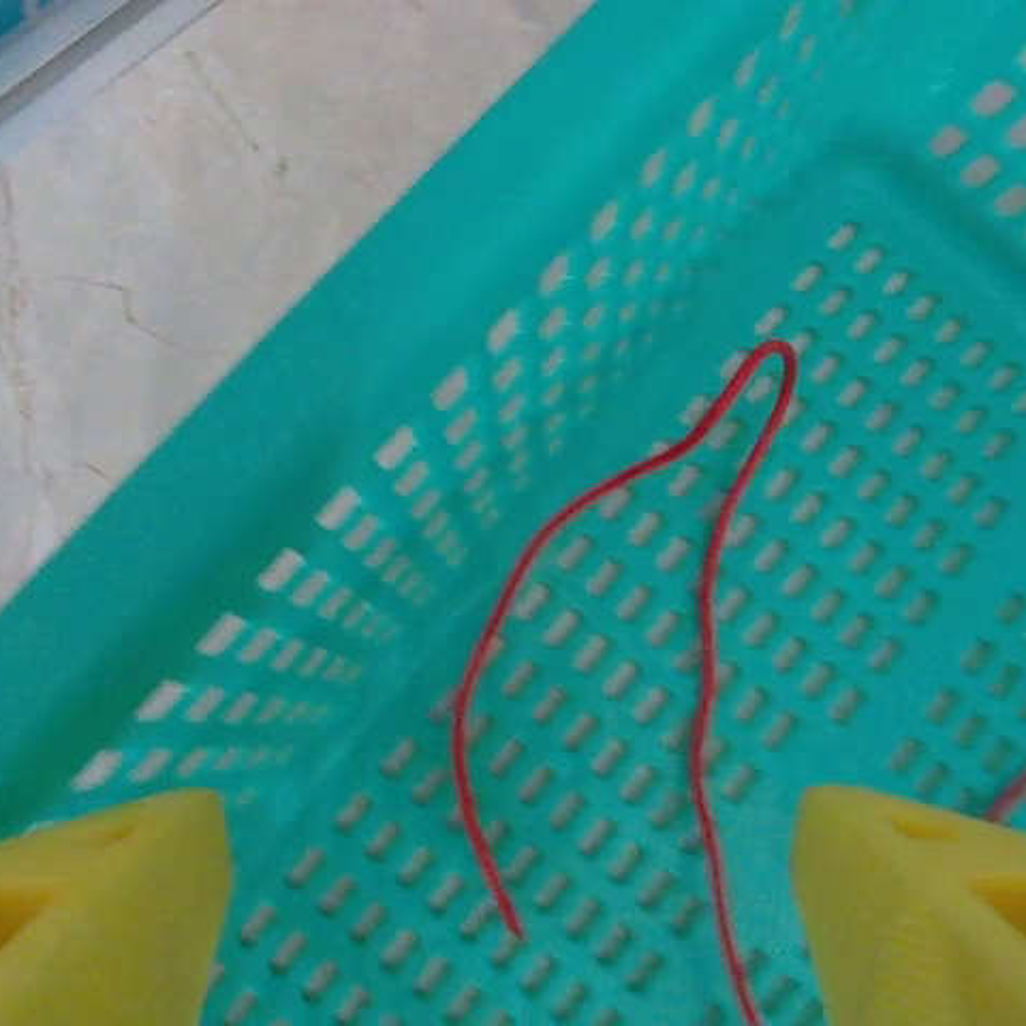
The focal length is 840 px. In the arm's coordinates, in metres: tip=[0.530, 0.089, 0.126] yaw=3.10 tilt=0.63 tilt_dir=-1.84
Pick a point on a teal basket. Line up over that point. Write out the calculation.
Teal basket: at (152, 535)
Going straight down, the gripper lands at: (438, 741)
Offset right in the image ≈ -0.038 m
Offset up in the image ≈ 0.032 m
Image right, in the arm's axes = (cos(yaw), sin(yaw)) = (cos(3.10), sin(3.10)) = (-0.999, 0.042)
Image up, in the arm's axes = (-sin(yaw), cos(yaw)) = (-0.042, -0.999)
Move = offset right × image right + offset up × image up = -0.038 × (-0.999, 0.042) + 0.032 × (-0.042, -0.999) = (0.037, -0.034) m
New position = tip + move = (0.530, 0.089) + (0.037, -0.034) = (0.567, 0.055) m
Distance to move = √(0.037² + (-0.034)²) = 0.050 m
Lined up before moving (within 0.02 m)? 0.050 ≥ 0.02, so no
